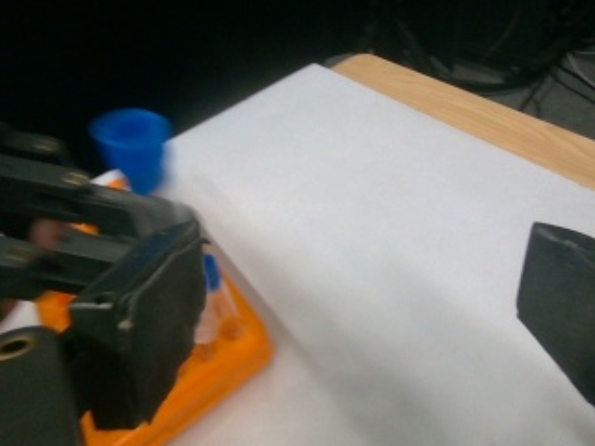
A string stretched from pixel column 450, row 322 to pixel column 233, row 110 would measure 0.400 meters.
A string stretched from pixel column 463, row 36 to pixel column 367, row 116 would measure 1.199 meters.
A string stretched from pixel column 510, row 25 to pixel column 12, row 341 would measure 1.635 meters.
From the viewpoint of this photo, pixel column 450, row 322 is 0.298 meters away.
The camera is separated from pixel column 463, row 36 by 1.426 meters.
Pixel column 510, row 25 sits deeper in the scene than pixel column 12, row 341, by 1.265 meters.
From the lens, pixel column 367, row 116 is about 0.493 meters away.
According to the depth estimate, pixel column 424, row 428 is 0.254 meters from the camera.
